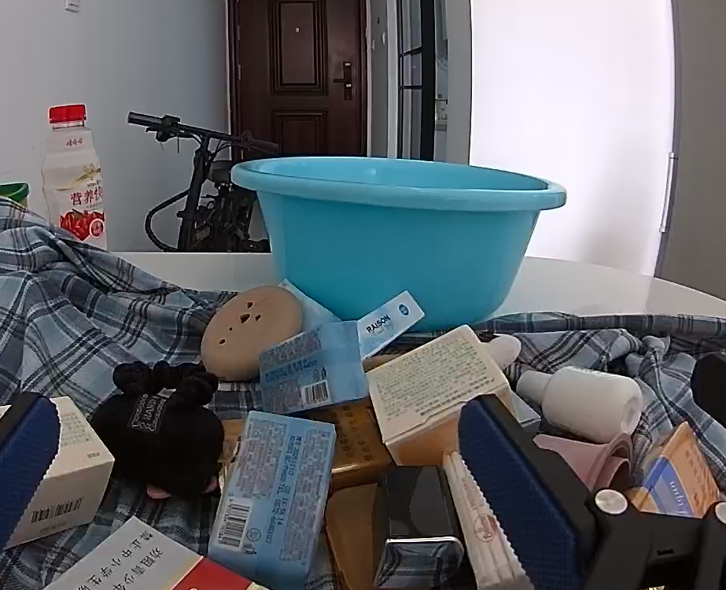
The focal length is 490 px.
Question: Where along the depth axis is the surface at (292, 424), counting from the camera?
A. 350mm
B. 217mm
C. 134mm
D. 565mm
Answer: B. 217mm

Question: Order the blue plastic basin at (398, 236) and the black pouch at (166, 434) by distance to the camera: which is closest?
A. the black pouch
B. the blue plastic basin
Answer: A. the black pouch

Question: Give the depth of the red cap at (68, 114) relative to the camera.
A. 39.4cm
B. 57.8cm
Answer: A. 39.4cm

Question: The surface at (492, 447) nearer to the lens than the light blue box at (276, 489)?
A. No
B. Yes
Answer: B. Yes

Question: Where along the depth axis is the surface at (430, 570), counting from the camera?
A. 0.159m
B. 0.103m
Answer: A. 0.159m

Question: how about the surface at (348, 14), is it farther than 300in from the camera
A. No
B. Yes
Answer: A. No

